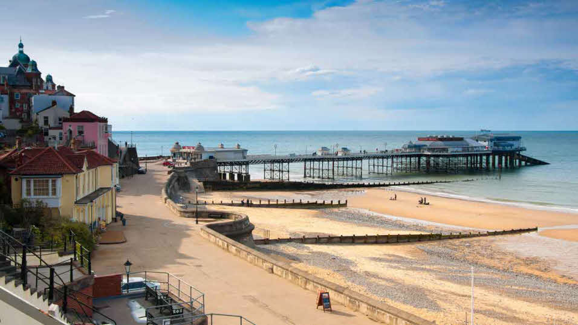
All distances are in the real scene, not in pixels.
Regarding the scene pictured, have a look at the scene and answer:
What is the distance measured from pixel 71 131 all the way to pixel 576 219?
161 feet

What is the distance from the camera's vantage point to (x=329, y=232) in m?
40.7

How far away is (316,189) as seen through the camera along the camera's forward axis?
246 feet

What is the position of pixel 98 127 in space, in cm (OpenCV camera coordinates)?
(-1737, -323, 4709)

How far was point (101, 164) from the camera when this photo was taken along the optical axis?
30625 mm

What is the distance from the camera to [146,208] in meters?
38.2

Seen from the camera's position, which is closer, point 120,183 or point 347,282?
point 347,282

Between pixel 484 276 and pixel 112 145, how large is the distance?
4359 cm

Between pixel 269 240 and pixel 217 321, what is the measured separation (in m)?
18.9

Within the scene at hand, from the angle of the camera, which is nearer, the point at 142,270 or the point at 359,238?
the point at 142,270

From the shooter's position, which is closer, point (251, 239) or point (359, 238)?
point (251, 239)

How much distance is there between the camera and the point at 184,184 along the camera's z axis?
213ft

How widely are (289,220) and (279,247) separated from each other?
538 inches

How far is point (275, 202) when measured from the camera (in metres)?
57.9

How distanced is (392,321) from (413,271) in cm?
1471

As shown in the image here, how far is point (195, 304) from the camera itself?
53.1 feet

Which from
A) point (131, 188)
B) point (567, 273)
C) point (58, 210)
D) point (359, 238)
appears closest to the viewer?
point (58, 210)

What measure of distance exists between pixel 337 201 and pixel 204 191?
17299mm

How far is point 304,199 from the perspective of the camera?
64312mm

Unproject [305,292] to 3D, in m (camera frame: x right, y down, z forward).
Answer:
(0.58, 4.54, 18.05)

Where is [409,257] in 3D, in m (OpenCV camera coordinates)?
(7.70, 6.08, 32.91)

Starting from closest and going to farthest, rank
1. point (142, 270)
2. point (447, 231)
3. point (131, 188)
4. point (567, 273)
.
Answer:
point (142, 270), point (567, 273), point (447, 231), point (131, 188)

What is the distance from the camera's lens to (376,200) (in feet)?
207
